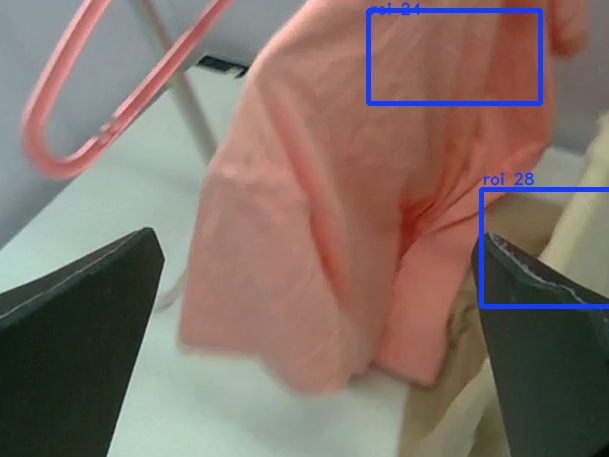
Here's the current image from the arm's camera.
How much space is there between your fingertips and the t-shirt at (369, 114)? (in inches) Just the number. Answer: 11.6
